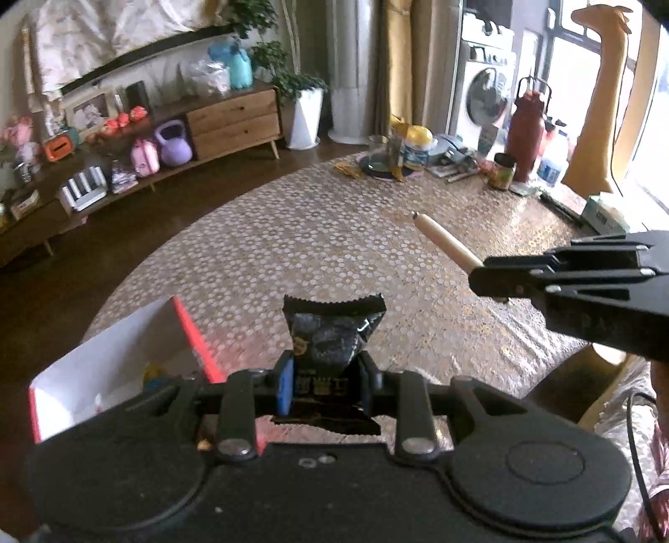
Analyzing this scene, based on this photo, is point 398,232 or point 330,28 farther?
point 330,28

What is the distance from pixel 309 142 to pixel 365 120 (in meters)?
0.386

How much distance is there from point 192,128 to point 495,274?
1690 millimetres

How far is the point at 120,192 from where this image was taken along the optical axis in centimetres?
140.5

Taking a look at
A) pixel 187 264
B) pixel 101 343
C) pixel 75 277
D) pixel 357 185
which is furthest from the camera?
pixel 75 277

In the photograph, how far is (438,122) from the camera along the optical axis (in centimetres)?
165.8

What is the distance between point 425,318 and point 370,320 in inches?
13.17

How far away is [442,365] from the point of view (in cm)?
41.0

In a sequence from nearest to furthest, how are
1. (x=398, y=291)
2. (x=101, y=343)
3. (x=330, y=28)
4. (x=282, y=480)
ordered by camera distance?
(x=282, y=480), (x=101, y=343), (x=398, y=291), (x=330, y=28)

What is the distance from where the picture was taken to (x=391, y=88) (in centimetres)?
154.1

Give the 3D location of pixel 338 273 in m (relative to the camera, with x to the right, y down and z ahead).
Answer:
(0.018, -0.019, 0.528)

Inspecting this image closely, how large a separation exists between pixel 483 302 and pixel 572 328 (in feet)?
1.285

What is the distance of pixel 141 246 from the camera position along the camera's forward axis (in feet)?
4.481

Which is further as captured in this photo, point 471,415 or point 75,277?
point 75,277

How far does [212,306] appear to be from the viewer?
491 millimetres

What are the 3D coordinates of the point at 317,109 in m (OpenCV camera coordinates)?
(-0.067, -1.081, 1.701)

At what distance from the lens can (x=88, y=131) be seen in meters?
1.210

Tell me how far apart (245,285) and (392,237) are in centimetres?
28.6

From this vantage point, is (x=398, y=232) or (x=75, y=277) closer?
(x=398, y=232)

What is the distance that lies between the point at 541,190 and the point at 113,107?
6.843 ft

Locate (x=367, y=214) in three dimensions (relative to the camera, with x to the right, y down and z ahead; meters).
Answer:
(0.081, -0.147, 0.631)

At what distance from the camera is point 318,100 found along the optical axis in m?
1.661

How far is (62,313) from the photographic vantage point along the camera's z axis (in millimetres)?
1111
